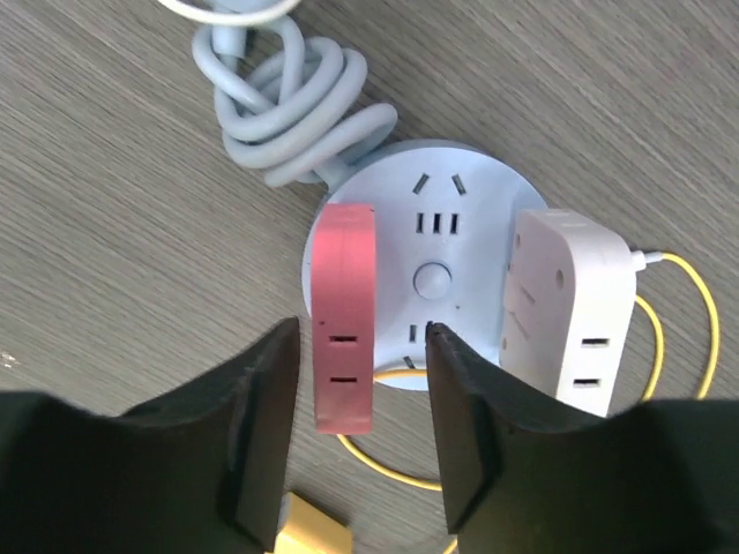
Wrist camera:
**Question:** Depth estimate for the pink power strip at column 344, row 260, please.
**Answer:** 11.3 centimeters.

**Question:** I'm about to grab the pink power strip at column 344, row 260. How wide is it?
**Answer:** 1.5 centimeters.

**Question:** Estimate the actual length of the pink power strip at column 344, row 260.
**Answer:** 6.6 centimeters.

